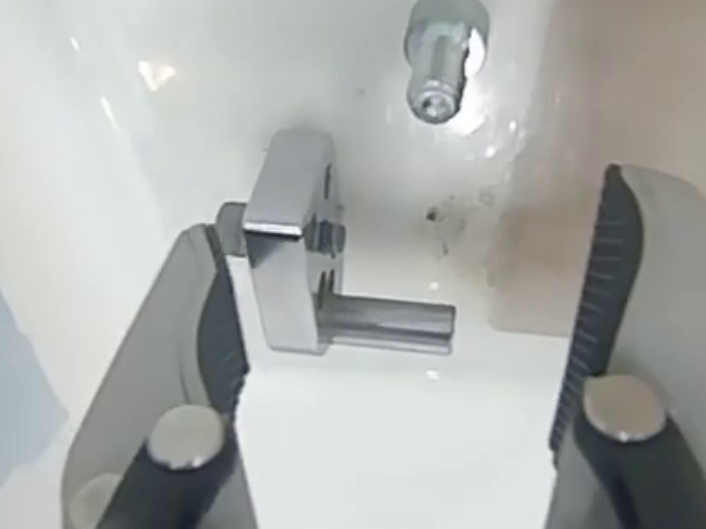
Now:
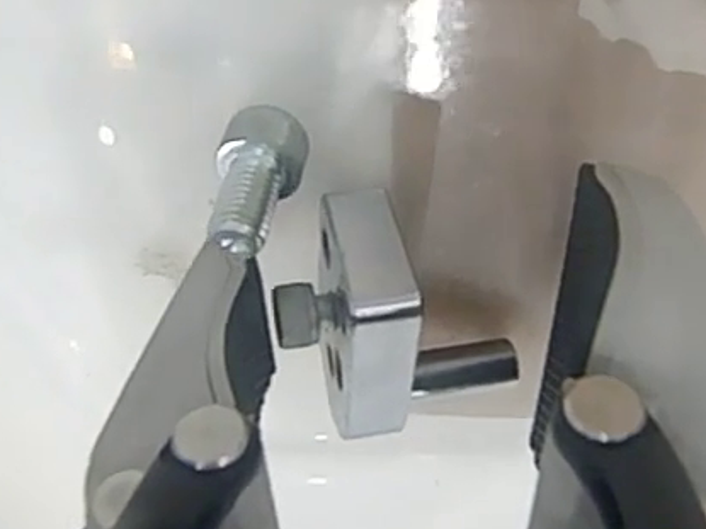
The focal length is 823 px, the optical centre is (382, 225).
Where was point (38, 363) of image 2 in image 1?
hidden
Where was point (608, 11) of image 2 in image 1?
out of view
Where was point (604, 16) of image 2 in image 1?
out of view
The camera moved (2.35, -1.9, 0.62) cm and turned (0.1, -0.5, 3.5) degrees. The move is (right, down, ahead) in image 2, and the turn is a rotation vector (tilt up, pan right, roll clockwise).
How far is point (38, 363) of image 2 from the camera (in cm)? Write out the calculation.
Match in image 1: hidden, so can't triangulate
Depth by eye ≈ 16.6 cm
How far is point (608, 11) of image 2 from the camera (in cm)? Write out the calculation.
Match in image 1: out of view, so can't triangulate
Depth by eye ≈ 10.3 cm
